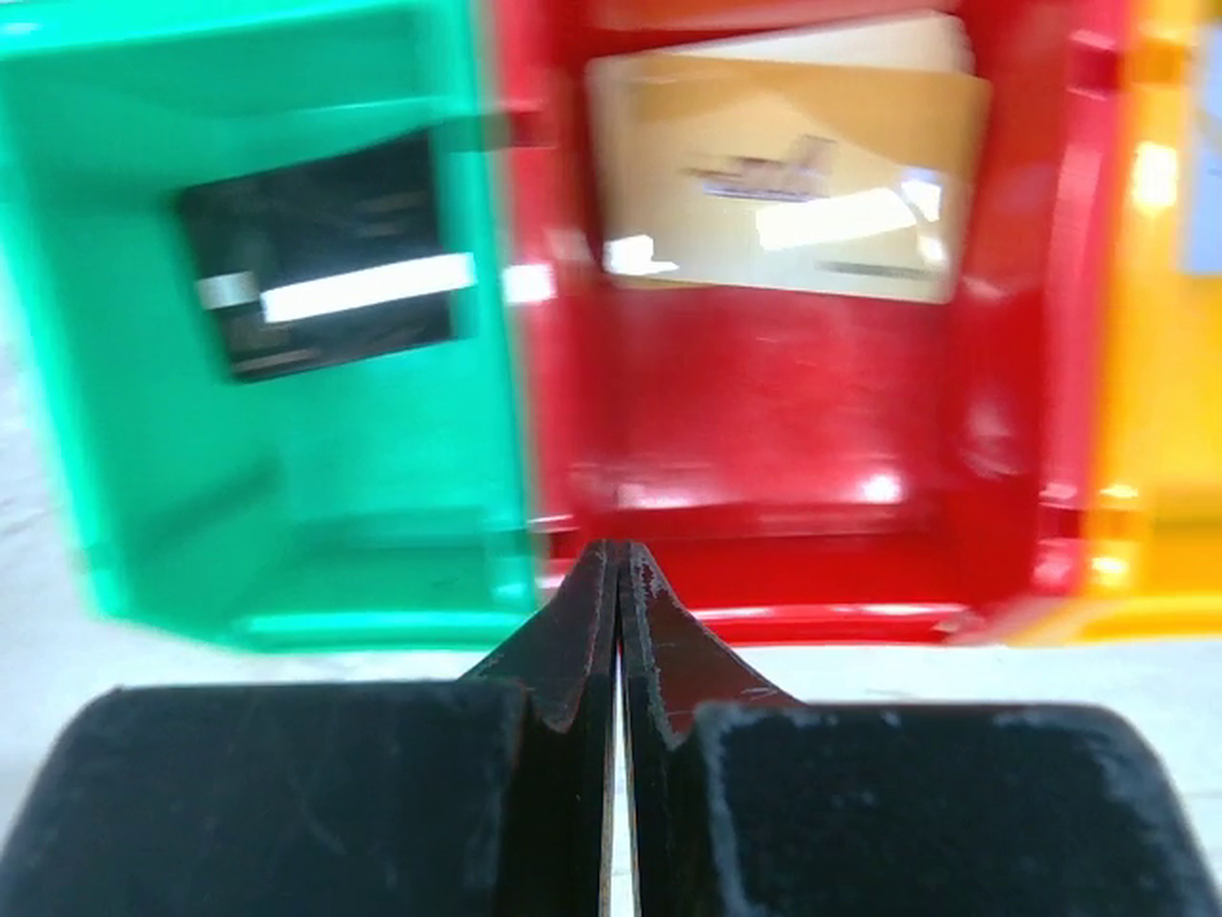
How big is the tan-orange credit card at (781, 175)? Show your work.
Physical span ≈ 9.2 cm
Edge pixels: (601, 165), (970, 187)
Span in the image = √((970 - 601)² + (187 - 165)²) = 370 px
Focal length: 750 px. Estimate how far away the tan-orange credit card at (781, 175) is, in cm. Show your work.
Distance = focal length × physical span / span in the image = 750 × 9.2 / 370 = 18.6 cm
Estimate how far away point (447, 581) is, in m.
0.237
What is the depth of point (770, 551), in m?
0.238
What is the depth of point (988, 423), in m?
0.191
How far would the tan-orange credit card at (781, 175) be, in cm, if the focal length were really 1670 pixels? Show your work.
Distance = focal length × physical span / span in the image = 1670 × 9.2 / 370 = 41.5 cm
